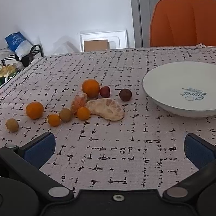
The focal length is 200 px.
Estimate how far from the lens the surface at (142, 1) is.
About 64.0 inches.

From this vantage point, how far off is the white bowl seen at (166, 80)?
About 17.0 inches.

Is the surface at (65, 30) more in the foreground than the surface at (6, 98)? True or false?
False.

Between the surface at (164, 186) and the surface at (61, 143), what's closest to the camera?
The surface at (164, 186).

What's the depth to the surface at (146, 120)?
About 13.9 inches.

